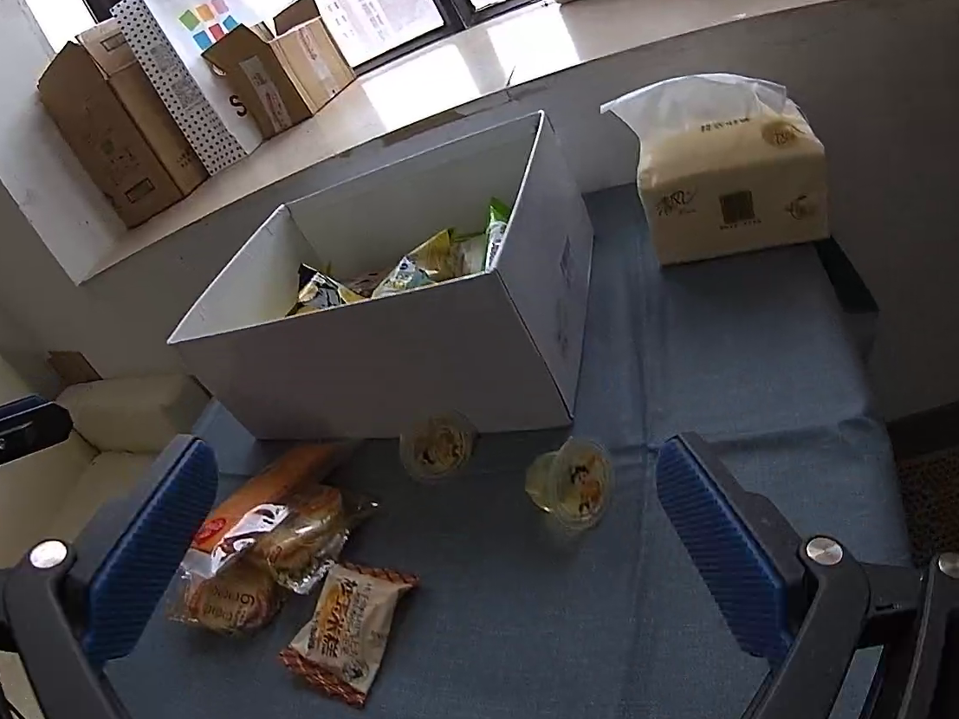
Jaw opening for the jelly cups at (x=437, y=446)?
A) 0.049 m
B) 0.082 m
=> A
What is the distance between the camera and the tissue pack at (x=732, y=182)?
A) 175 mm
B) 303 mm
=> B
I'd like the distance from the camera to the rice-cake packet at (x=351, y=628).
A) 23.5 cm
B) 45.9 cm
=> A
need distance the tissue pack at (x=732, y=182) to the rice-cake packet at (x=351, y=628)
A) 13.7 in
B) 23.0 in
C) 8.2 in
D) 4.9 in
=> A
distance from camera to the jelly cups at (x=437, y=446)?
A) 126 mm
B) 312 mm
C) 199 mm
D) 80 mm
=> B
